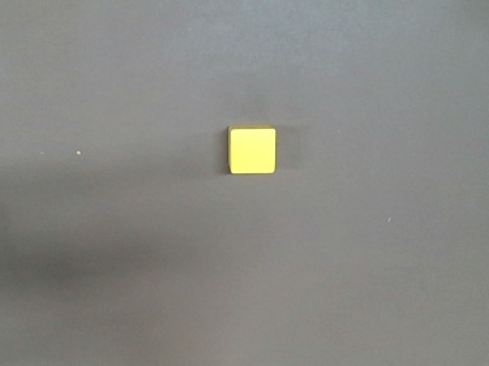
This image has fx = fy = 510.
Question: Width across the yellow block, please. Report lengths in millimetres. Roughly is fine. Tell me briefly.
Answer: Something like 52 mm.

